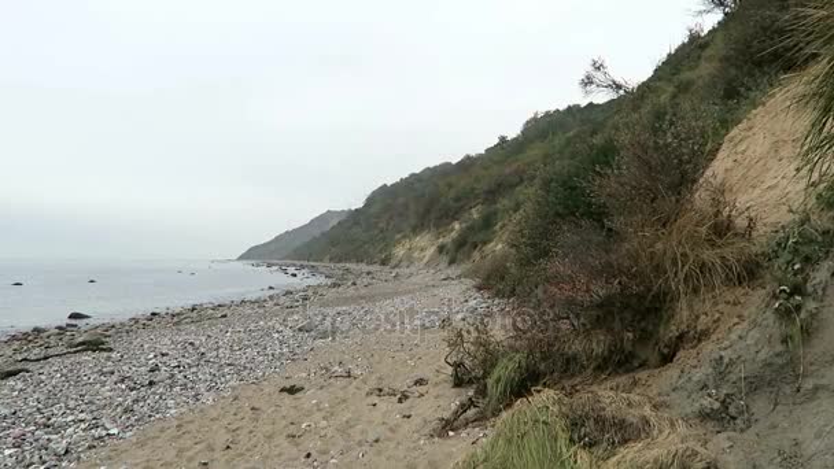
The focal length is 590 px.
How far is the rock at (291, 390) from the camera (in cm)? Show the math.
Edge pixels: (278, 392), (304, 387)
Actual size ≈ 38.1 cm
Size in the image = √((304 - 278)² + (392 - 387)²) = 26 px
Distance = focal length × actual size / size in the image = 590 × 38.1 / 26 = 864.6 cm
